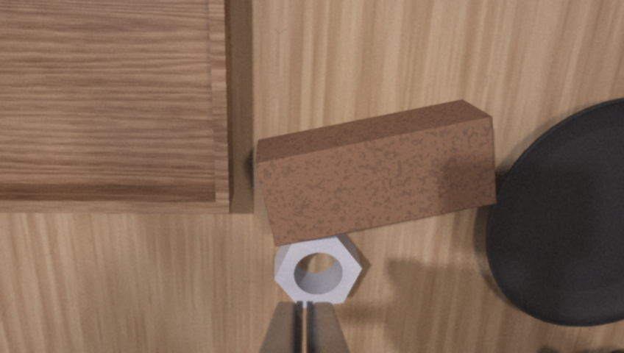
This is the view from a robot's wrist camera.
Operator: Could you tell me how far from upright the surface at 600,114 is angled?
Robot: 67°.
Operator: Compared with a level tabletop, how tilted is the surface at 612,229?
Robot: 0°.
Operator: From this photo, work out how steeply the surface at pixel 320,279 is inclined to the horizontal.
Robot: 90°.
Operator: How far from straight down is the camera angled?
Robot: 22°.
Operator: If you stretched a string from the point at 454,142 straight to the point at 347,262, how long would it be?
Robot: 0.08 m.
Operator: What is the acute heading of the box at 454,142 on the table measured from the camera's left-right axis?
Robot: 11°.
